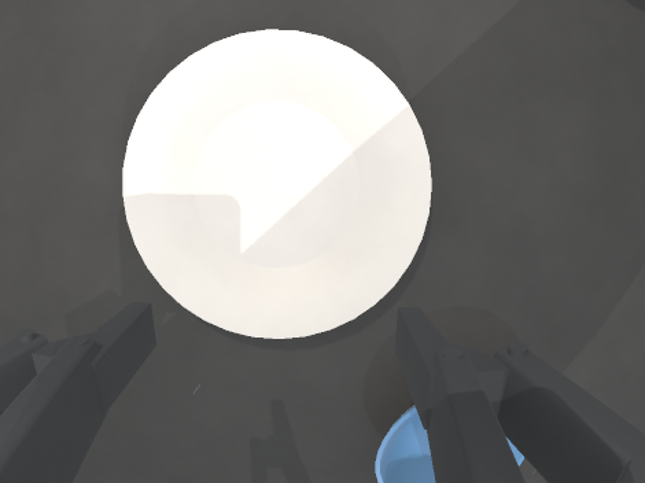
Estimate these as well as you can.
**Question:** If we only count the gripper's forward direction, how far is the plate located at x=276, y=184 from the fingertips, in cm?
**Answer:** ~12.8cm.

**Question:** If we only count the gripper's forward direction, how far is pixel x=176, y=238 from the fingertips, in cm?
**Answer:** ~11.9cm.

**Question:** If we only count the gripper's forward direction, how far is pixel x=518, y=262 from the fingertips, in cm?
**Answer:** ~13.1cm.

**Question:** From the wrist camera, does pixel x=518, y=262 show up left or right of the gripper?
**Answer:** Right.

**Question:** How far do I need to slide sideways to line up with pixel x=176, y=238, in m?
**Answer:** Left 0.066m.

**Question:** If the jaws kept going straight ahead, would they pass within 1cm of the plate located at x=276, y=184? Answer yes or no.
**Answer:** No.

